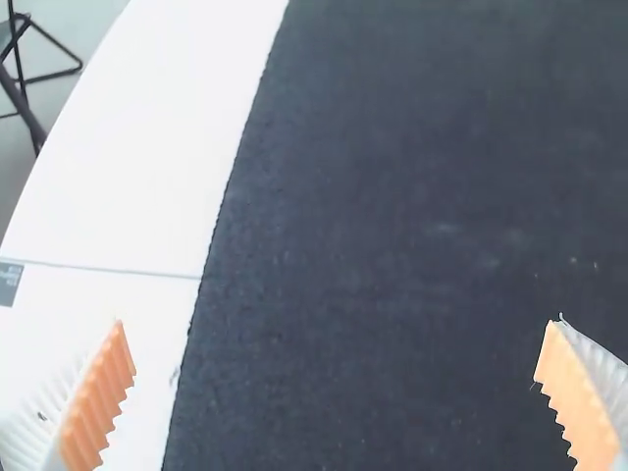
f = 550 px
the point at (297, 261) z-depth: 41.5 centimeters
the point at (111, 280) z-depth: 44.2 centimeters
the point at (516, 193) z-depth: 42.7 centimeters
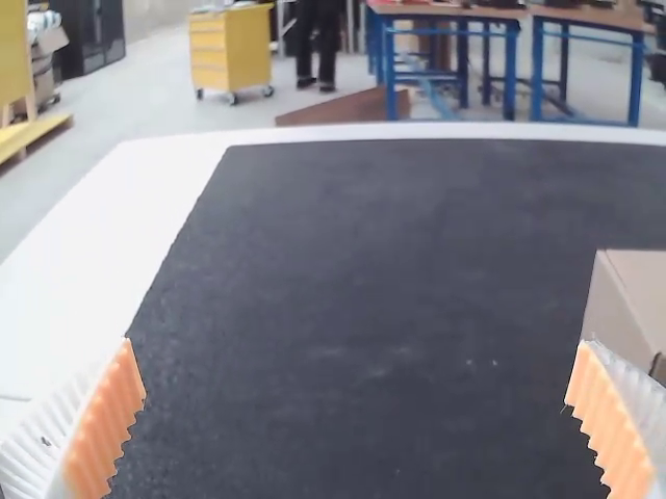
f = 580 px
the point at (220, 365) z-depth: 43.0 centimeters
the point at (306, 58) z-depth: 486.5 centimeters
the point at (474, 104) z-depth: 418.2 centimeters
